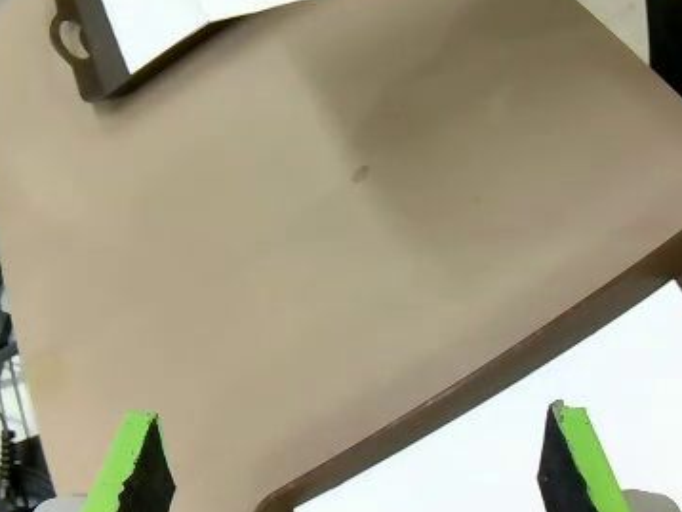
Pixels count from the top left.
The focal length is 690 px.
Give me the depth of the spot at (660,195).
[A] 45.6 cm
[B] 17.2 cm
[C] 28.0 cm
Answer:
A
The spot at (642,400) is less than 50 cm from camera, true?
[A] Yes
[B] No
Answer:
A
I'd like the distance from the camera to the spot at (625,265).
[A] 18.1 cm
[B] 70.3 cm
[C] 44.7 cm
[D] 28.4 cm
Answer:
C
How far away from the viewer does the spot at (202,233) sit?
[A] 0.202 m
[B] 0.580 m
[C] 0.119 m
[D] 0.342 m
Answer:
B
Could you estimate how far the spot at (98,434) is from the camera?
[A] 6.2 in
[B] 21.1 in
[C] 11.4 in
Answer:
B
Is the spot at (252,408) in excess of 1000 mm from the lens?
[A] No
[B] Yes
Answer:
A
